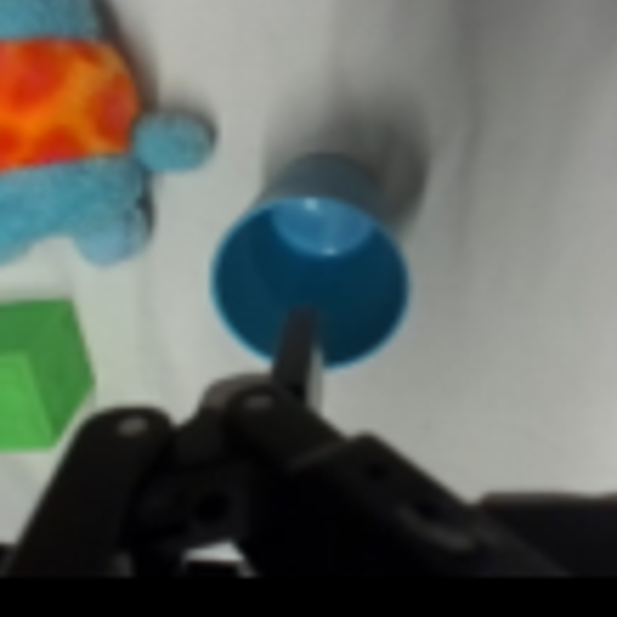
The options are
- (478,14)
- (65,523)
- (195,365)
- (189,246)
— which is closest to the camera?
(65,523)

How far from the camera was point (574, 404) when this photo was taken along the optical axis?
380mm

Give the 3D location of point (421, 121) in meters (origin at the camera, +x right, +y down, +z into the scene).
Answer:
(0.053, -0.088, 0.312)

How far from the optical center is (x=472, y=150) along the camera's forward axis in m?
0.315

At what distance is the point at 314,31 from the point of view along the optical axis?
29.8cm

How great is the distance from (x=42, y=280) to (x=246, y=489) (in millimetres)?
310

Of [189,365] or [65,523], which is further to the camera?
[189,365]

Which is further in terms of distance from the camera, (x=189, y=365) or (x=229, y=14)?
(x=189, y=365)

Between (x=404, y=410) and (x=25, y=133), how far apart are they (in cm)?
24.1

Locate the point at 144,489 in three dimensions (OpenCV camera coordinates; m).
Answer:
(-0.022, 0.024, 0.099)

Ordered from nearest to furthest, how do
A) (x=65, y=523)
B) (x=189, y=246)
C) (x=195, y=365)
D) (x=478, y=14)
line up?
(x=65, y=523)
(x=478, y=14)
(x=189, y=246)
(x=195, y=365)

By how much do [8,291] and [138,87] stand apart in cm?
14.0

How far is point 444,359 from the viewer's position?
0.375 m

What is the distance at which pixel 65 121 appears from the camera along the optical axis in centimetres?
27.5

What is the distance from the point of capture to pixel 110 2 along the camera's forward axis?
11.98 inches

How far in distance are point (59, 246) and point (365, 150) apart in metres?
0.169

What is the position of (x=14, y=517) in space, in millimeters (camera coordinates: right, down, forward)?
(-181, 129, 471)

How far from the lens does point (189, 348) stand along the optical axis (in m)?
0.392

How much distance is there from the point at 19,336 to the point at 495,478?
27.3 cm

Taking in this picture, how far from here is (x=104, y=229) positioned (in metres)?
0.330

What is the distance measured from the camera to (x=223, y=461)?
10.6cm

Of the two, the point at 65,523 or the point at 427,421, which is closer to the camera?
the point at 65,523

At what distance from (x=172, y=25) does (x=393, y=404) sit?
9.08 inches
